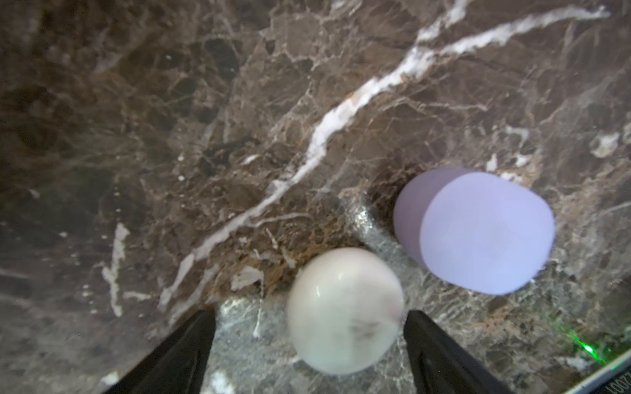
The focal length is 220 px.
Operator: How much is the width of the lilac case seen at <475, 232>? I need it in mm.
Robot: 40
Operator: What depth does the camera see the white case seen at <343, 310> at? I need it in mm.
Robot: 83
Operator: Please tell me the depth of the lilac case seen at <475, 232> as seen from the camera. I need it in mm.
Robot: 80
